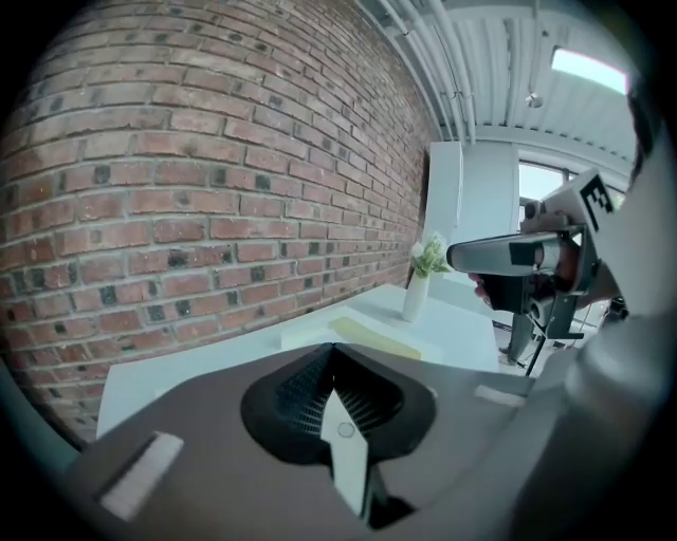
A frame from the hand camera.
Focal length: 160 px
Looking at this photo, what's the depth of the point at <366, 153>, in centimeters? ~60.1 centimeters
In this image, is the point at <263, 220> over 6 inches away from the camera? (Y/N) Y
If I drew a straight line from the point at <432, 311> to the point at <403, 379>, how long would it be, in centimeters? ~73.6 centimeters
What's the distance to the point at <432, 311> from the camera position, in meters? ~0.648 meters
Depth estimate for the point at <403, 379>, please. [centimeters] ~5.5 centimeters
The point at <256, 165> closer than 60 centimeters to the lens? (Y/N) Y
